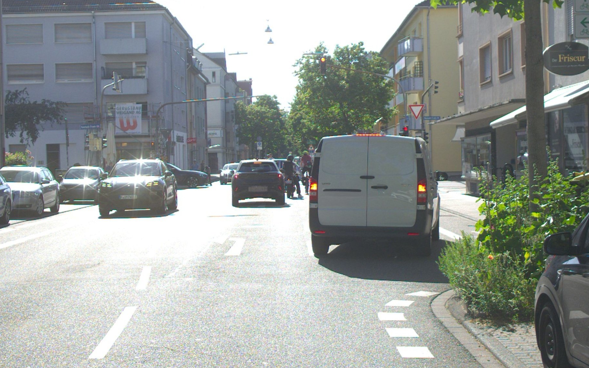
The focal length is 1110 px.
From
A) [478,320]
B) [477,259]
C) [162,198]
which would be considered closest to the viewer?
[478,320]

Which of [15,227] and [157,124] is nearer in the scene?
[15,227]

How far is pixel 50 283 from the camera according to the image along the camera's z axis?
14.5 meters

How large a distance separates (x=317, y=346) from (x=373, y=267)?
6780 millimetres

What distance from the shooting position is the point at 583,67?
85.8 feet

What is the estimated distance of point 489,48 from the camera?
42100 mm

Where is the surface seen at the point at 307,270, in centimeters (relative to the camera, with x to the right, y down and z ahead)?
(18, 121, 1559)

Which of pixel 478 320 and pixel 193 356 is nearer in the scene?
pixel 193 356

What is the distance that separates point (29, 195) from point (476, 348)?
81.1ft

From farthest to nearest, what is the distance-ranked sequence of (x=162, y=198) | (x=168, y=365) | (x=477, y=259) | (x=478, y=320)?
(x=162, y=198) > (x=477, y=259) > (x=478, y=320) > (x=168, y=365)

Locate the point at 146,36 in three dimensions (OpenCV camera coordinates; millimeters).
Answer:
(-10535, -10453, 78958)

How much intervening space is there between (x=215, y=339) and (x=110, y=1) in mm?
72729

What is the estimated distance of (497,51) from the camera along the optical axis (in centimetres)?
4117

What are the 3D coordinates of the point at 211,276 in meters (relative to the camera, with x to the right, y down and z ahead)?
(-1.12, 1.23, 14.98)

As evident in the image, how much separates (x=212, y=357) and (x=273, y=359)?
1.65 feet

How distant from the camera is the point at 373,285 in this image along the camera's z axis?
1407 centimetres

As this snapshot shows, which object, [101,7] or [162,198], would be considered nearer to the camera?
[162,198]

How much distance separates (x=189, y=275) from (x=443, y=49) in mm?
65732

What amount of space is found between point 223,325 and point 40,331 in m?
1.68

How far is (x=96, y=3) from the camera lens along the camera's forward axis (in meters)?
79.6

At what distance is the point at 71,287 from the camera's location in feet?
45.9

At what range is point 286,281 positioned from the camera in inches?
560

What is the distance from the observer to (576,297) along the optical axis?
704cm
